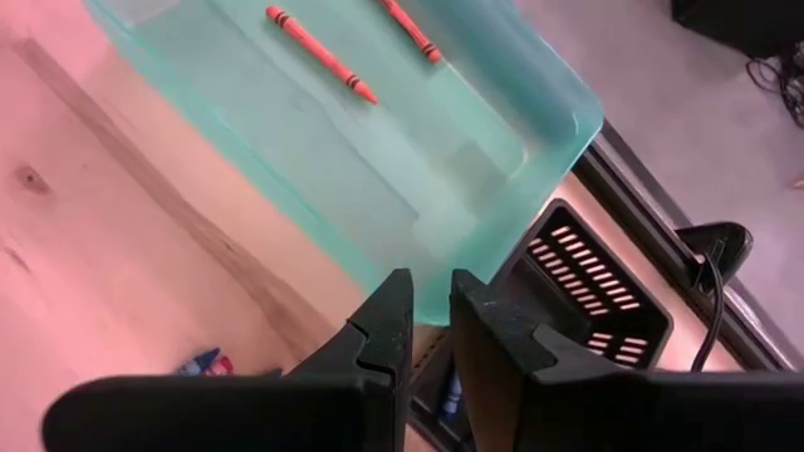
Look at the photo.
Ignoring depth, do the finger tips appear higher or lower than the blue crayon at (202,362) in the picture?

higher

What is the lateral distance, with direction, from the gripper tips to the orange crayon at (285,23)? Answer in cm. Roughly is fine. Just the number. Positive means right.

-8

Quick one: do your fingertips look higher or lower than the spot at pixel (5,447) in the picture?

higher

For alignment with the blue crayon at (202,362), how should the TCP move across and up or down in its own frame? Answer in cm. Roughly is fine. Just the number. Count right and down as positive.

-11, +8

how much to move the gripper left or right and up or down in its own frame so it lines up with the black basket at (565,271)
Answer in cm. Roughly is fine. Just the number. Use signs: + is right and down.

+10, +7

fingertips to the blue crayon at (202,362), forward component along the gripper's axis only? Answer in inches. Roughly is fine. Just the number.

3

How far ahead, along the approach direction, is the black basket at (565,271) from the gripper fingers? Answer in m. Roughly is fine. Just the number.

0.15

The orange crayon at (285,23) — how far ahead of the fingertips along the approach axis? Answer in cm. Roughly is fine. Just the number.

20

